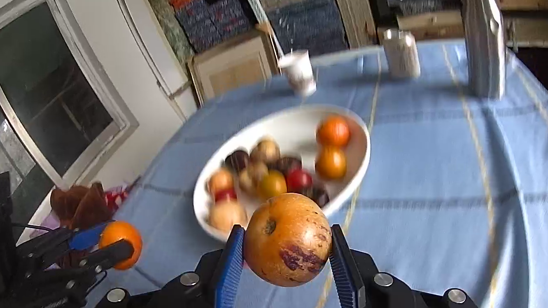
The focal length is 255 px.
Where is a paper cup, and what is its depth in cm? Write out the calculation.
Location: (298, 72)
Edges: (287, 77), (313, 70)
Apparent size = √((313 - 287)² + (77 - 70)²) = 27 px
Physical size ≈ 5.8 cm
Distance from the camera = focal length × physical size / apparent size = 255 × 5.8 / 27 = 54.8 cm
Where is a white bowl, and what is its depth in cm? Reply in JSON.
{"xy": [358, 170], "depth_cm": 27.1}
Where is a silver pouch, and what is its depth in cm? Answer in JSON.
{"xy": [483, 43], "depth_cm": 25.9}
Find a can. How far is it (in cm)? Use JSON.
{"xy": [401, 56], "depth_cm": 40.4}
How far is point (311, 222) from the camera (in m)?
0.103
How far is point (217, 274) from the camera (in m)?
0.076
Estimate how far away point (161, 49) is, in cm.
139.2
